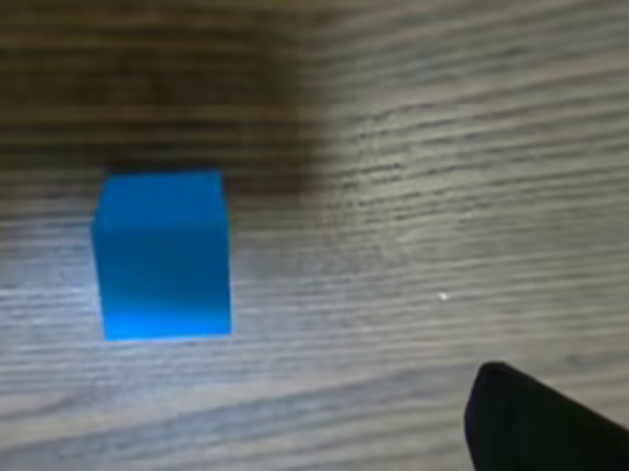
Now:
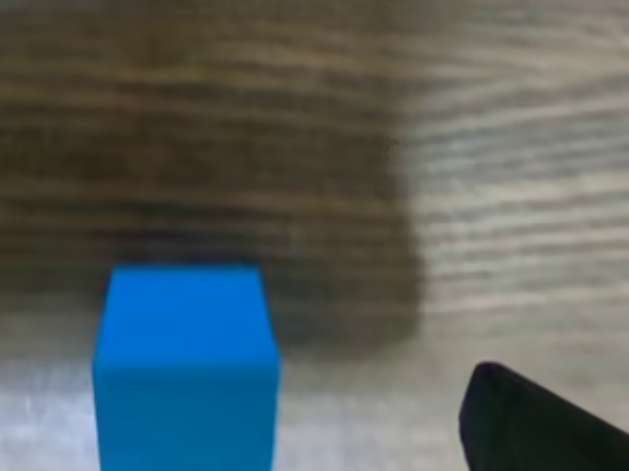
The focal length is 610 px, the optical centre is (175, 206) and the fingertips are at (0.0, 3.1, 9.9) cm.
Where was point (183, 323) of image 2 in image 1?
[159, 204]
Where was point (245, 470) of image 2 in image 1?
[208, 308]
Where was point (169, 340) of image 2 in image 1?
[148, 214]
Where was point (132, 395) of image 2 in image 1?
[124, 256]
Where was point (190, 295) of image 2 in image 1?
[165, 188]
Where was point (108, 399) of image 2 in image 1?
[106, 262]
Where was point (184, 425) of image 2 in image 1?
[162, 275]
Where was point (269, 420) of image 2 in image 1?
[224, 267]
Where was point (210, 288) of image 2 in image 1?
[180, 183]
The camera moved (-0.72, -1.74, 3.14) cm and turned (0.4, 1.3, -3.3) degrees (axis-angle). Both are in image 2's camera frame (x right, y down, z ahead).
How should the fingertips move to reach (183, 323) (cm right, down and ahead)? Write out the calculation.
Same point in image 1: (159, 204)
Lens distortion: small
Without the rotation = (159, 204) rotated by (-0.4, -1.3, 3.3) degrees = (145, 207)
Disparity in y = 207 - 323 = -116 px
Pixels from centre = 207 - 206 = 1 px
Depth = (focal length * move down - pixels from centre * move ahead) / disparity = (610 * (-1.74) - 1 * 3.14) / (-116) = (-1061.4 - 3.14) / (-116) = -1064.54 / (-116) = 9.2 cm
Right of the camera = (x - centre x) * depth / focal length = (183 - 175) * 9.2 / 610 = 0.1 cm
Down from the camera = (y - centre y) * depth / focal length = (323 - 206) * 9.2 / 610 = 1.8 cm
From the fingertips = (right, down, depth) - fingertips = (0.1, 1.8, 9.2) - (0.0, 3.1, 9.9) = (0.1, -1.3, -0.7) cm
Is that point where the fingertips would close? maybe
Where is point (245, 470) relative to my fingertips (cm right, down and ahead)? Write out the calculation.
Same point in image 1: (208, 308)
Lens distortion: small
Without the rotation = (208, 308) rotated by (-0.4, -1.3, 3.3) degrees = (188, 314)
Disparity in y = 314 - 470 = -156 px
Pixels from centre = 314 - 206 = 108 px
Depth = (focal length * move down - pixels from centre * move ahead) / disparity = (610 * (-1.74) - 108 * 3.14) / (-156) = (-1061.4 - 339.12) / (-156) = -1400.52 / (-156) = 9.0 cm
Right of the camera = (x - centre x) * depth / focal length = (245 - 175) * 9.0 / 610 = 1.0 cm
Down from the camera = (y - centre y) * depth / focal length = (470 - 206) * 9.0 / 610 = 3.9 cm
From the fingertips = (right, down, depth) - fingertips = (1.0, 3.9, 9.0) - (0.0, 3.1, 9.9) = (1.0, 0.8, -0.9) cm
Is that point where the fingertips would close? yes
